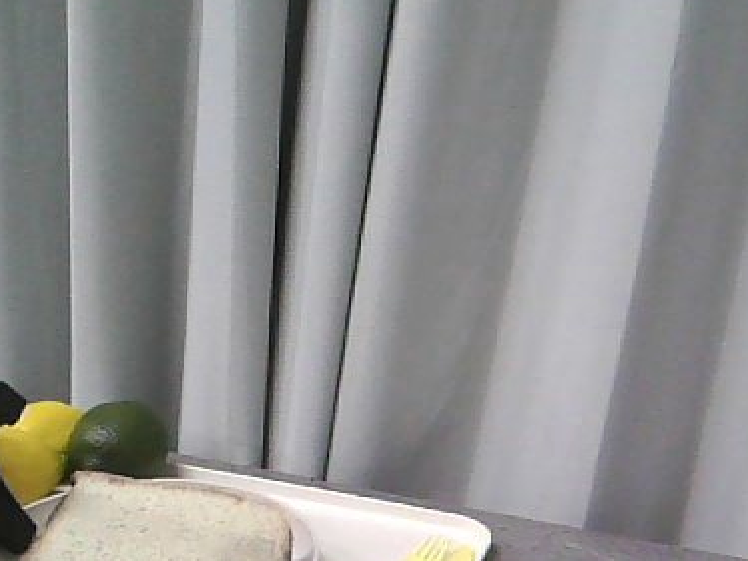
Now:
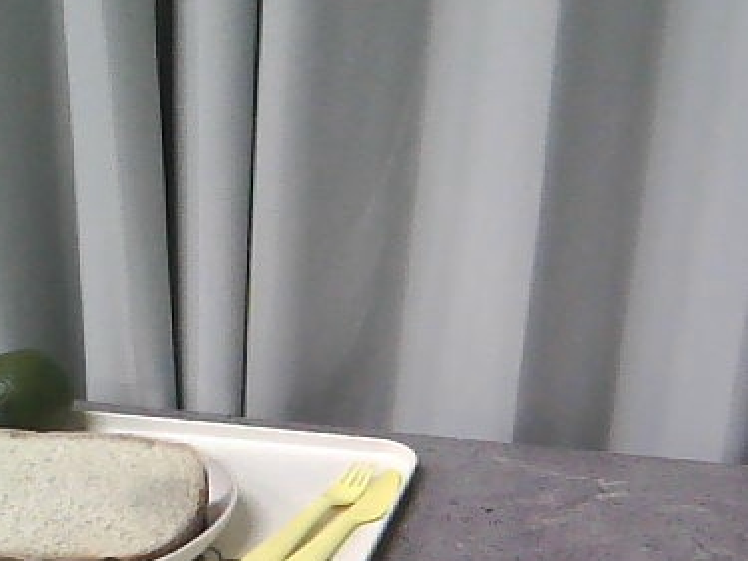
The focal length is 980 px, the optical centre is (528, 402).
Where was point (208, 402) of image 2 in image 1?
[293, 463]
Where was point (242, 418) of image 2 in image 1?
[324, 482]
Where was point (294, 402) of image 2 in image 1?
[374, 469]
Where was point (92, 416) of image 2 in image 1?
[185, 469]
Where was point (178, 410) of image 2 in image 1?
[264, 469]
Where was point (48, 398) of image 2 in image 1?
[145, 449]
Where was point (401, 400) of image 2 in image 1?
[478, 475]
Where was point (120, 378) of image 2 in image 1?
[213, 433]
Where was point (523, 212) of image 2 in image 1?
[615, 303]
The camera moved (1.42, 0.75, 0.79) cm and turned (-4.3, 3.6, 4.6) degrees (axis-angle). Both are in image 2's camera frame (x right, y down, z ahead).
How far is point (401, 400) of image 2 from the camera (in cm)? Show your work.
Match in image 1: (478, 475)
Lens distortion: small
Corrected for the turn = (478, 475) rotated by (4.3, -3.6, -4.6) degrees = (419, 408)
Parallax in x = 419 - 401 = 18 px
Pixels from centre = 419 - 528 = -109 px
Depth = (focal length * move right - pixels from centre * move ahead) / parallax = (980 * 1.42 - (-109) * 0.79) / 18 = (1391.6 - (-86.11)) / 18 = 1477.71 / 18 = 82.1 cm
